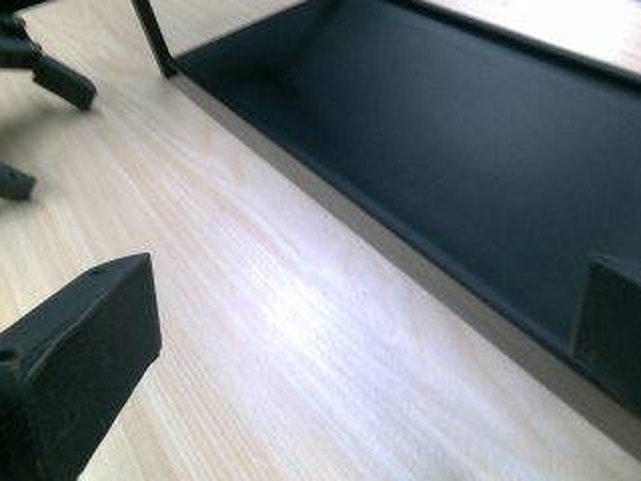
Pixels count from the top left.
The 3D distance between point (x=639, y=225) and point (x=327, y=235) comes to 6 inches.
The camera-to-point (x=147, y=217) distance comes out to 10 inches.
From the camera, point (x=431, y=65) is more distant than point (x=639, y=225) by 4 inches.
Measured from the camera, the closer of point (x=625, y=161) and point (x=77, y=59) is point (x=625, y=161).
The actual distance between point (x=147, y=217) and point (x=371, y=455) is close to 7 inches.
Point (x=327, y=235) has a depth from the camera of 9 inches.
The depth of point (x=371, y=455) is 7 inches.
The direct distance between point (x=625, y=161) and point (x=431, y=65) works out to 5 inches.
